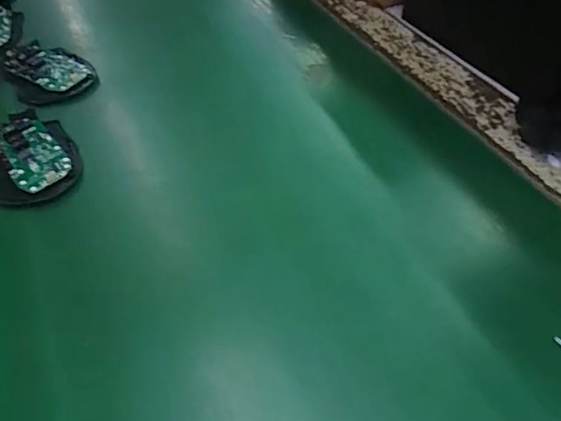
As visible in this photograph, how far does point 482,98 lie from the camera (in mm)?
411

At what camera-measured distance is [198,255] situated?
76.7 centimetres

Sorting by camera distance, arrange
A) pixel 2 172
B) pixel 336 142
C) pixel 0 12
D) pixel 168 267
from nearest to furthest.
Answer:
pixel 2 172 < pixel 336 142 < pixel 0 12 < pixel 168 267

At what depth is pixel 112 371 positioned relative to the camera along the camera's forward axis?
0.850 m

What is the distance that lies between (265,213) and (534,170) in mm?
412

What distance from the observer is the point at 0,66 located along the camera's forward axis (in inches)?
20.61

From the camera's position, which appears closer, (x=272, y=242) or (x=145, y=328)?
(x=272, y=242)

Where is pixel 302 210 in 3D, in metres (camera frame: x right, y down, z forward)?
(0.030, 0.001, 0.676)

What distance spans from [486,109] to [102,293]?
652 mm

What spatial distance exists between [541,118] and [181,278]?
589 mm

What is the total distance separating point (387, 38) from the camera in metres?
0.488

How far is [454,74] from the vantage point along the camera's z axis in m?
0.435

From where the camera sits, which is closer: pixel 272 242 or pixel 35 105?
pixel 35 105

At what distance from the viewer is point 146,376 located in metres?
0.872

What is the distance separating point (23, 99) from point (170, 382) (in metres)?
0.594

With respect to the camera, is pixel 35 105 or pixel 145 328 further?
pixel 145 328

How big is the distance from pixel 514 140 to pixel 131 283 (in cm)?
62.6

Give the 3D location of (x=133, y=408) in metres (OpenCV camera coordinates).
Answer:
(-0.279, 0.374, 0.881)

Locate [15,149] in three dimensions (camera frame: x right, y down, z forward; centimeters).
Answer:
(-23.3, -5.4, 40.4)

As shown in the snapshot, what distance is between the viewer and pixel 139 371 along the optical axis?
0.867m

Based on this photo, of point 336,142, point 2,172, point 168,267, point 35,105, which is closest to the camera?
point 2,172

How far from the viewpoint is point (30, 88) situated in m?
0.490

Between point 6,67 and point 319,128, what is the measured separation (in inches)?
14.33
